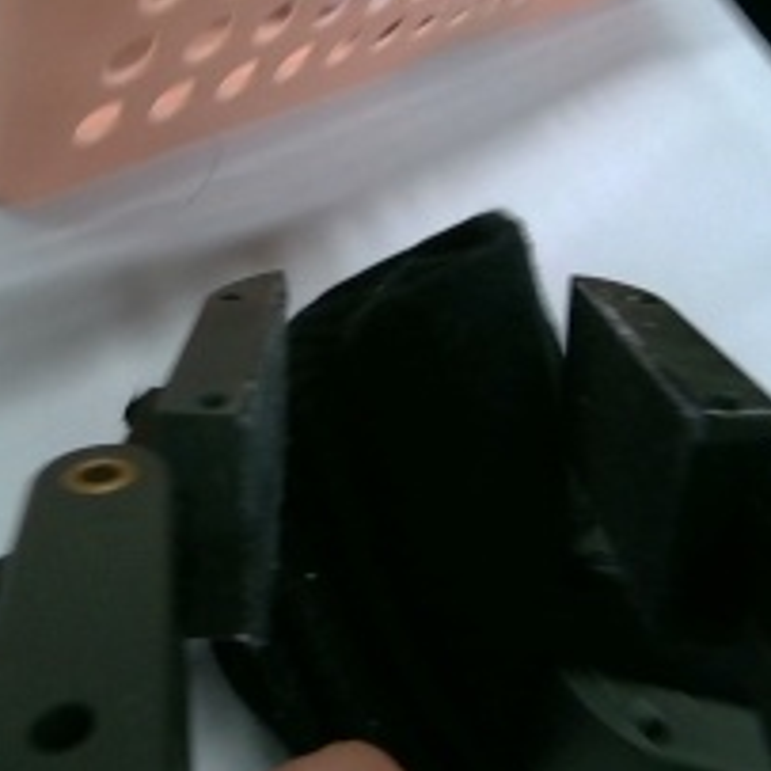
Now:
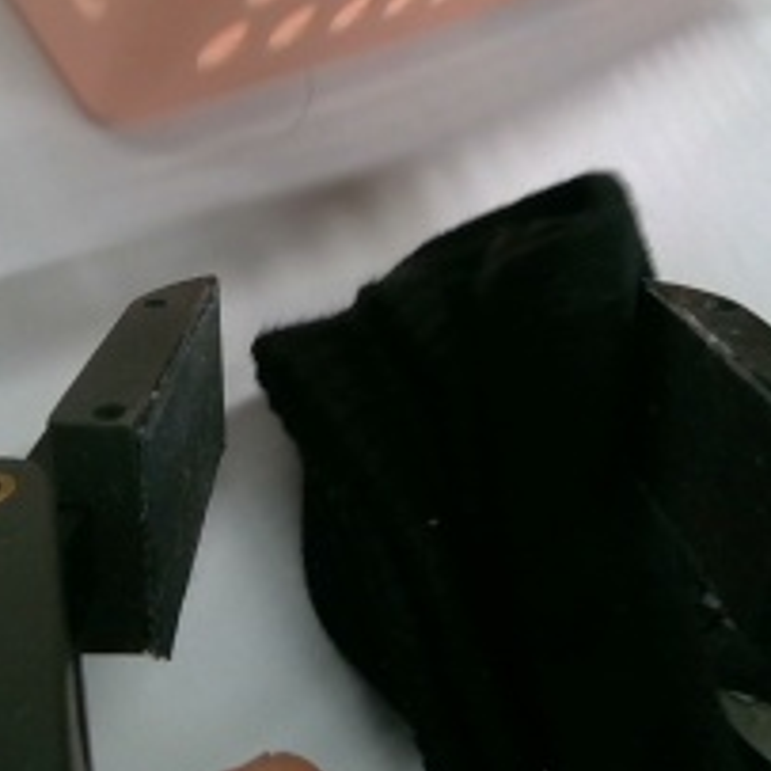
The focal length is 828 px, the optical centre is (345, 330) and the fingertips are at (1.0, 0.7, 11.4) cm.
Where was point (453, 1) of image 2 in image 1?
[353, 61]
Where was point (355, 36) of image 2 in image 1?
[251, 102]
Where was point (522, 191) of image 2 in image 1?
[428, 233]
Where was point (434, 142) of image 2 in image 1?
[348, 194]
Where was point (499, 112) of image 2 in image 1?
[419, 161]
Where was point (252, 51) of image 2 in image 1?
[132, 125]
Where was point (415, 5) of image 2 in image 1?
[310, 69]
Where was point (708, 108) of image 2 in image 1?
[649, 142]
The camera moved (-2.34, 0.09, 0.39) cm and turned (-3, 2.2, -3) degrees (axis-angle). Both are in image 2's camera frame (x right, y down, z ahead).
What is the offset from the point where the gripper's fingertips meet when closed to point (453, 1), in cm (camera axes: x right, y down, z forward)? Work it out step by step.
Same point in image 1: (353, 61)
Lens distortion: small
Corrected for the turn = (353, 61) rotated by (3, -2.2, 3) degrees = (337, 12)
Parallax in x = 337 - 453 = -116 px
Pixels from centre = 337 - 345 = -8 px
Depth = (focal length × move right - pixels from centre × move ahead) / parallax = (828 × (-2.34) - (-8) × 0.39) / (-116) = (-1937.52 - (-3.12)) / (-116) = -1934.4 / (-116) = 16.7 cm
Right of the camera = (x - centre x) × depth / focal length = (453 - 345) × 16.7 / 828 = 2.2 cm
Down from the camera = (y - centre y) × depth / focal length = (1 - 330) × 16.7 / 828 = -6.6 cm
From the fingertips = (right, down, depth) - fingertips = (2.2, -6.6, 16.7) - (1.0, 0.7, 11.4) = (1.2, -7.3, 5.3) cm
Between the fingers? no
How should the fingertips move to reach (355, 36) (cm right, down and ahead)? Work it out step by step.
Same point in image 1: (251, 102)
Lens distortion: small
Corrected for the turn = (251, 102) rotated by (3, -2.2, 3) degrees = (230, 48)
Parallax in x = 230 - 355 = -125 px
Pixels from centre = 230 - 345 = -115 px
Depth = (focal length × move right - pixels from centre × move ahead) / parallax = (828 × (-2.34) - (-115) × 0.39) / (-125) = (-1937.52 - (-44.85)) / (-125) = -1892.67 / (-125) = 15.1 cm
Right of the camera = (x - centre x) × depth / focal length = (355 - 345) × 15.1 / 828 = 0.2 cm
Down from the camera = (y - centre y) × depth / focal length = (36 - 330) × 15.1 / 828 = -5.4 cm
From the fingertips = (right, down, depth) - fingertips = (0.2, -5.4, 15.1) - (1.0, 0.7, 11.4) = (-0.8, -6.1, 3.7) cm
Between the fingers? no
